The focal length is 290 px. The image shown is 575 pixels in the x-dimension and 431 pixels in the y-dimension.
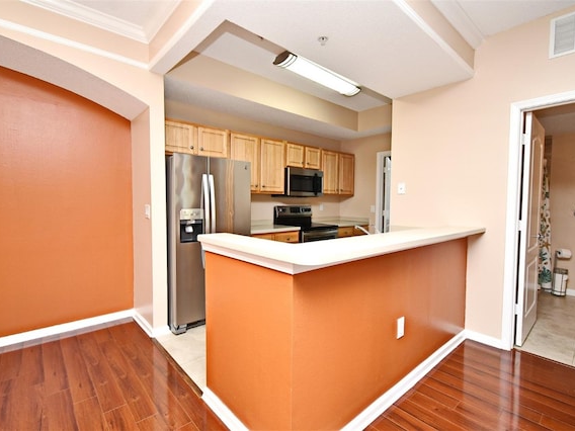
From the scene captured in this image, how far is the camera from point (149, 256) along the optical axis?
8.86ft

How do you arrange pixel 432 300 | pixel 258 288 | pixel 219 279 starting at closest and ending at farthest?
pixel 258 288, pixel 219 279, pixel 432 300

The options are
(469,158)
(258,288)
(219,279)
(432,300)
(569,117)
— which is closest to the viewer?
(258,288)

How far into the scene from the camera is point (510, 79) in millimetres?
2384

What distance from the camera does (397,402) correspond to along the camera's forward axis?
1.79 m

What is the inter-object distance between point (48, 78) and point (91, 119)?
443 mm

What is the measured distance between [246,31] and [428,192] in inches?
87.5

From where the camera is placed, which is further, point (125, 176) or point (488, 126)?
point (125, 176)

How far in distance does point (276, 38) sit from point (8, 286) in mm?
2933

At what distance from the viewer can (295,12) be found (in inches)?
68.4

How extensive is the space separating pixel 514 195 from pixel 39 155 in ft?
13.2

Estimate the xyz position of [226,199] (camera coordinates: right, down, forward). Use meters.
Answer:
(-0.62, -0.16, 2.97)

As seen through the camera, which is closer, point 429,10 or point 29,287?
point 429,10

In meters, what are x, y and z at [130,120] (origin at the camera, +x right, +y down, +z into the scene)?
(-1.62, -0.97, 3.01)

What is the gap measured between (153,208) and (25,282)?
4.07 ft

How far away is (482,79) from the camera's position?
8.30 ft

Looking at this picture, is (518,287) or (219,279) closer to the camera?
(219,279)

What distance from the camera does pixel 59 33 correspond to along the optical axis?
213cm

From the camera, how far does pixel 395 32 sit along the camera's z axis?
192 centimetres

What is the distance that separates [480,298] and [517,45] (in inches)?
83.5

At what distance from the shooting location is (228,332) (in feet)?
5.26

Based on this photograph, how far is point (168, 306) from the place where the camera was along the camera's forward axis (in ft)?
9.08

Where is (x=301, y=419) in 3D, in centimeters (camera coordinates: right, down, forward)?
(6, 90, 129)
